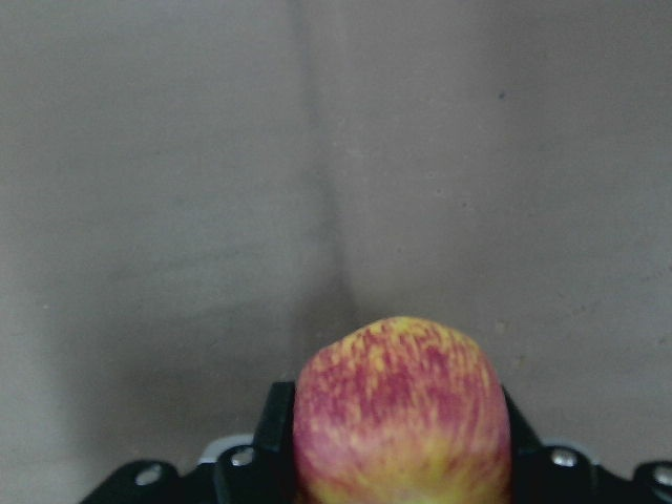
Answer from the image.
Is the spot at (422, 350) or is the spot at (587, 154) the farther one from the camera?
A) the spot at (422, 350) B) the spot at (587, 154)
B) the spot at (587, 154)
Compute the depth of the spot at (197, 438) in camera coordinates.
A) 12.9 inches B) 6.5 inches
B) 6.5 inches
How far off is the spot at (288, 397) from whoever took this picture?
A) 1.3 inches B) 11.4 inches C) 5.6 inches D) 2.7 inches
C) 5.6 inches
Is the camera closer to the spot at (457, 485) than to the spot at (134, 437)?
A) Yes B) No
A) Yes
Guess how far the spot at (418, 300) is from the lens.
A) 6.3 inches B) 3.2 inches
A) 6.3 inches
